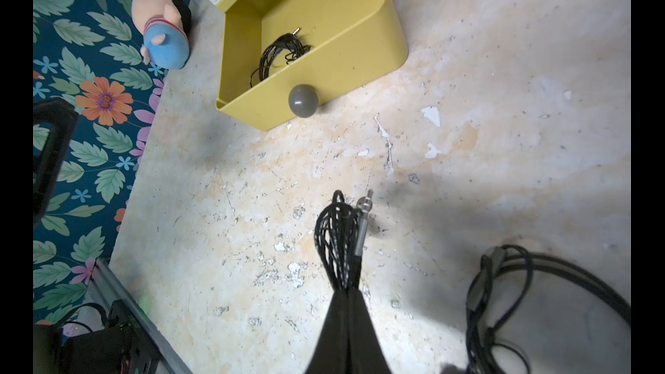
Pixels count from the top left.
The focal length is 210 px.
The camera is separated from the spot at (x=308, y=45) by 0.256 m.
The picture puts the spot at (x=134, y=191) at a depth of 0.494 m.
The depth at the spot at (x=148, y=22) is 0.436 m.
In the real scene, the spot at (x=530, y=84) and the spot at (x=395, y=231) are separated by 0.128 m, point to point.
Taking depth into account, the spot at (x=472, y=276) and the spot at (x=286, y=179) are 0.186 m apart.
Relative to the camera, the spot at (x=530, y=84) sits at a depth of 0.137 m.
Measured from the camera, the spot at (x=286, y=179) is 0.235 m away.
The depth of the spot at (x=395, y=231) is 0.162 m.
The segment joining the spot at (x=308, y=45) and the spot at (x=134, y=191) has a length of 0.540 m.
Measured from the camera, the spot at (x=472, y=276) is 0.133 m away.
